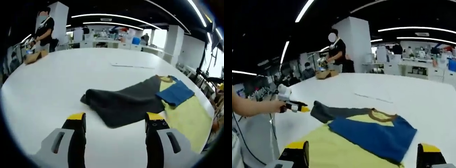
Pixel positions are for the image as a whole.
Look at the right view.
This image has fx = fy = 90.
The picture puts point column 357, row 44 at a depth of 2887 mm.
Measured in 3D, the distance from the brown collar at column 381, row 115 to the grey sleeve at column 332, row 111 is 253 mm.
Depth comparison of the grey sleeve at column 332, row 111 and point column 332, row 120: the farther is the grey sleeve at column 332, row 111.
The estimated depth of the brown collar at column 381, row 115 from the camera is 368 mm.
